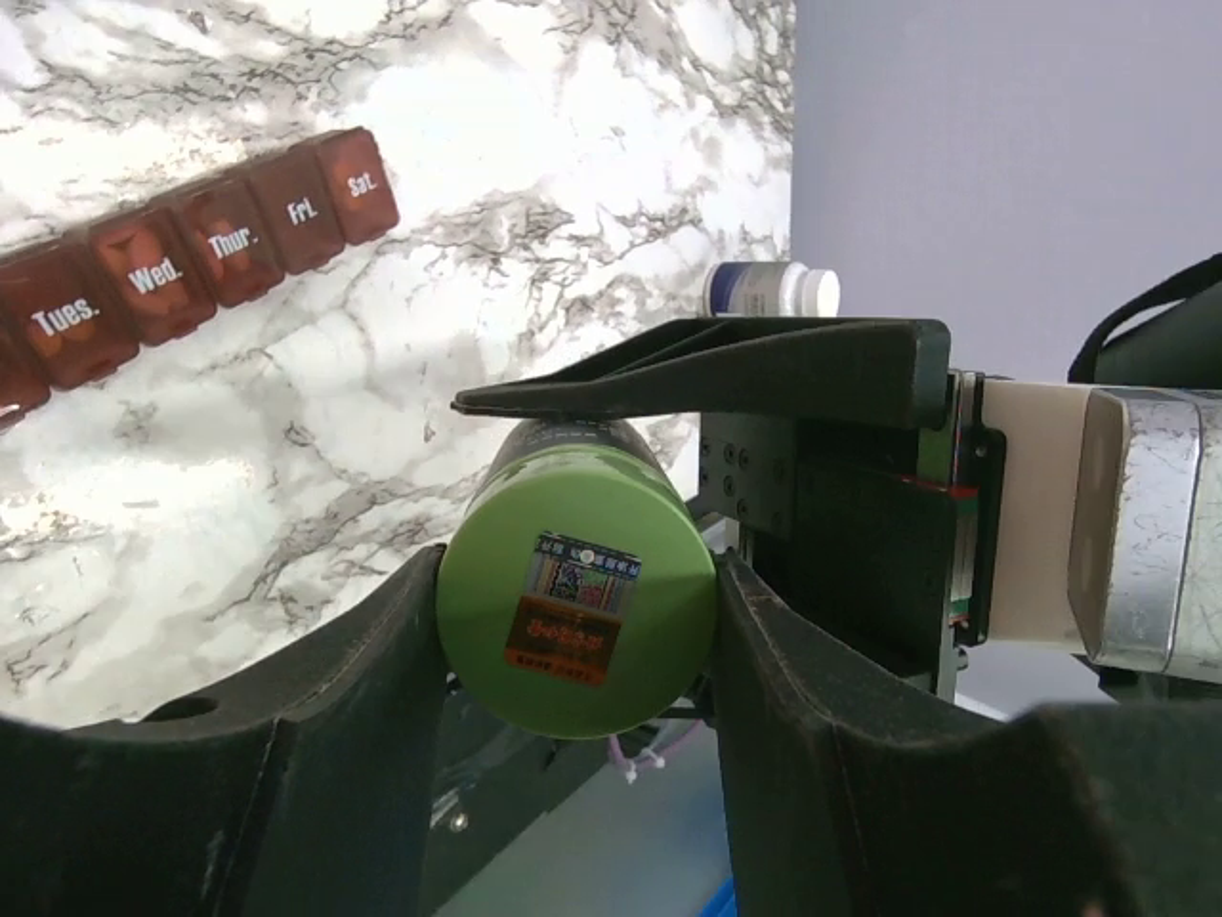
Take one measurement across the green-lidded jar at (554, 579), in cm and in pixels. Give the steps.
True span ~ 4.6 cm
Edge pixels: (438, 579), (715, 579)
Span in pixels = 715 - 438 = 277 px
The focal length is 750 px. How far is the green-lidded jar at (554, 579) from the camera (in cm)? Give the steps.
Depth = focal length * true span / span in pixels = 750 * 4.6 / 277 = 12.5 cm
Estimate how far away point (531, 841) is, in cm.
47.8
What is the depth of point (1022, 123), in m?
0.570
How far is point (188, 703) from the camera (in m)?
0.074
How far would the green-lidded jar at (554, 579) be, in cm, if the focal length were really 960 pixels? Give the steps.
Depth = focal length * true span / span in pixels = 960 * 4.6 / 277 = 15.9 cm
